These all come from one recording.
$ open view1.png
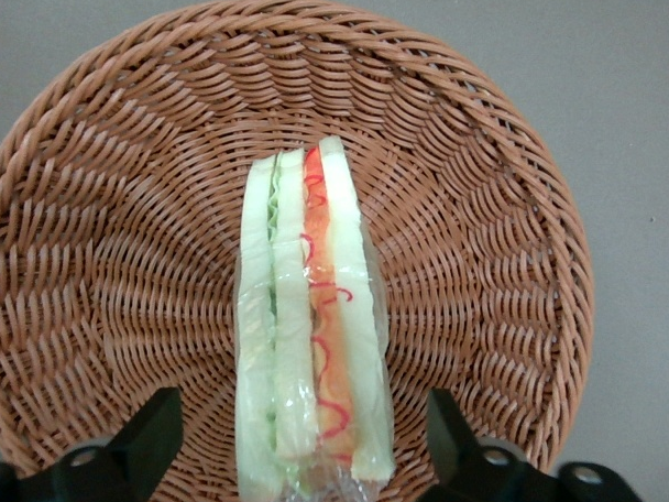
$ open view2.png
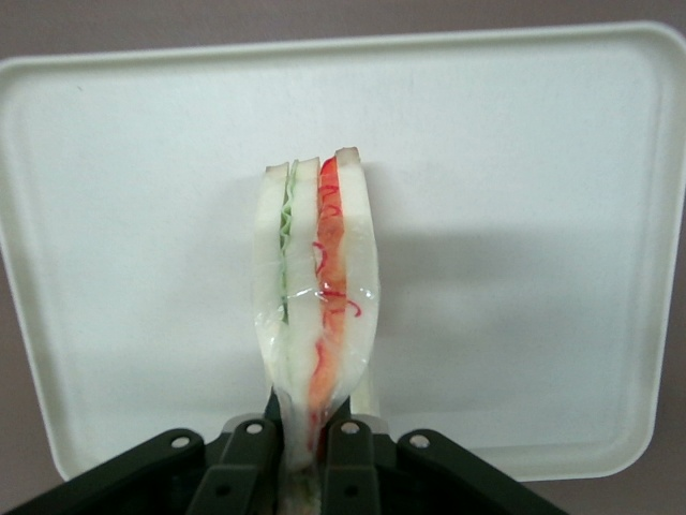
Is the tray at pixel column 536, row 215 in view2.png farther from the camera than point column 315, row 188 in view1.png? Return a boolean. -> True
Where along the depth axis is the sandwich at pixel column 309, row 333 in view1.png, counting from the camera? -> Approximately 5.6 in.
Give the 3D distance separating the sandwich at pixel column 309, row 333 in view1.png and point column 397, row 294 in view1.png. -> Approximately 4.0 in.
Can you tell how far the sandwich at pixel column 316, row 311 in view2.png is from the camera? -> Approximately 5.6 in.
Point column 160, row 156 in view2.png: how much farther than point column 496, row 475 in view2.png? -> Approximately 5.2 in.
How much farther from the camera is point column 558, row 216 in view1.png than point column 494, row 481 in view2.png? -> 3.6 in.
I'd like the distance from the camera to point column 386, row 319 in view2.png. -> Approximately 9.8 in.
